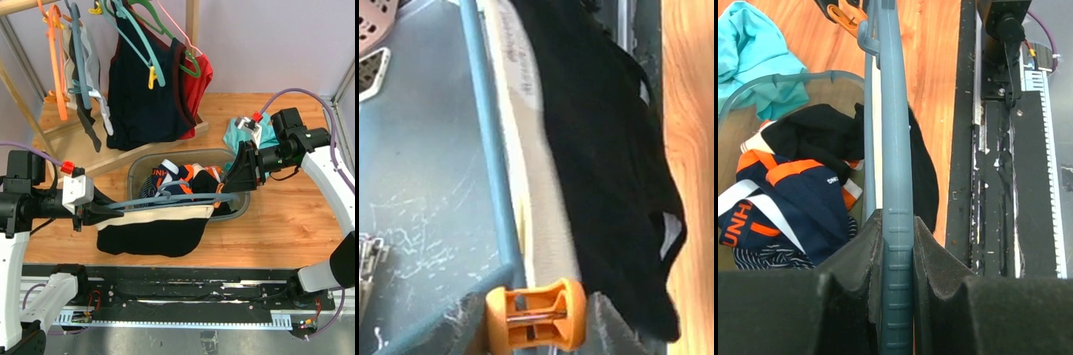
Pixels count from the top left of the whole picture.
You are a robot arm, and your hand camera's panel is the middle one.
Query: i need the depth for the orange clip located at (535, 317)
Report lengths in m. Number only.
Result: 0.135
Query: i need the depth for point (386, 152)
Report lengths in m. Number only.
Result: 0.812
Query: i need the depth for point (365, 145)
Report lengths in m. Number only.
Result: 0.864
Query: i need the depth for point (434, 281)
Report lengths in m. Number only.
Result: 0.624
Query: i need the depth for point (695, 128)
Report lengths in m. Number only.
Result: 0.495
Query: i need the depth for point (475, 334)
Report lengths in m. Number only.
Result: 0.116
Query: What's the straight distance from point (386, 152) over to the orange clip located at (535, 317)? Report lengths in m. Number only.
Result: 0.707
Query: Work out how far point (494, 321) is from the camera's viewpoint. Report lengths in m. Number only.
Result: 0.134
